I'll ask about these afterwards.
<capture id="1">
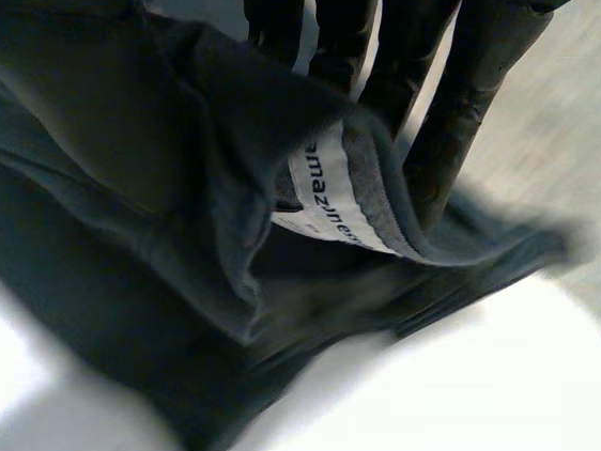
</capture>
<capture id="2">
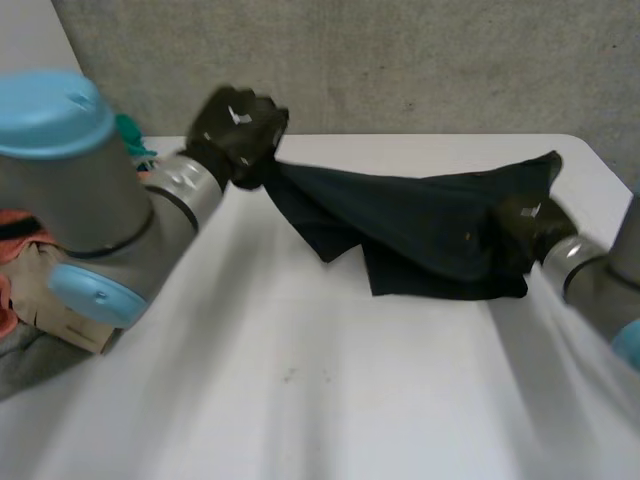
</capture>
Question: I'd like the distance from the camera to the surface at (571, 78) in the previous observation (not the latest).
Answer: 51.5 cm

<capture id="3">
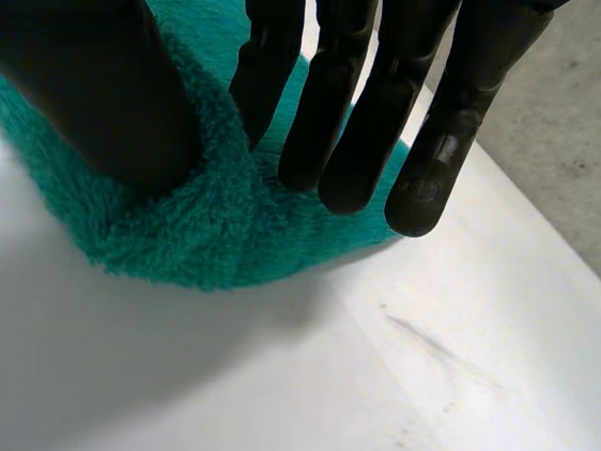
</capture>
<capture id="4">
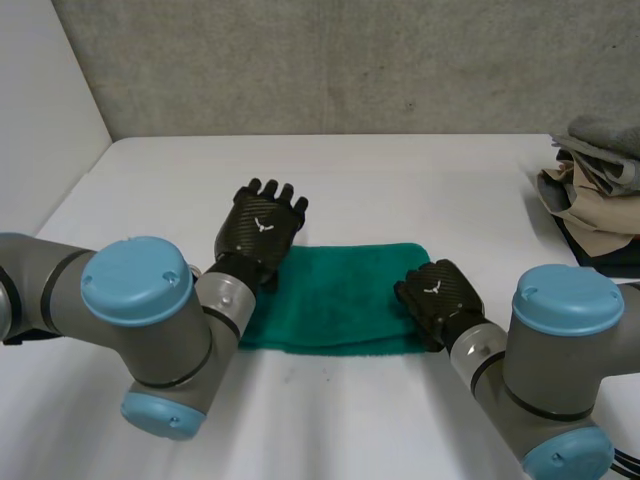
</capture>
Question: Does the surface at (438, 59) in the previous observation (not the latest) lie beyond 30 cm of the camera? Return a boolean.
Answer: true

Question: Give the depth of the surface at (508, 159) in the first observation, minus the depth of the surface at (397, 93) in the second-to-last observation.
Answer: 44.3 cm

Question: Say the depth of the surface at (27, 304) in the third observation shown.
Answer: 10.1 cm

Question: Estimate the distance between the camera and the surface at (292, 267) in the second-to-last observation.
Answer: 17.1 cm

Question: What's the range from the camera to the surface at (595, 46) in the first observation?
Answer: 49.7 cm

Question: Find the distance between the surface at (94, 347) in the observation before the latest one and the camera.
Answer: 10.5 cm

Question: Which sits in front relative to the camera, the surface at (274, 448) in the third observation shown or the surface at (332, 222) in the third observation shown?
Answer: the surface at (274, 448) in the third observation shown

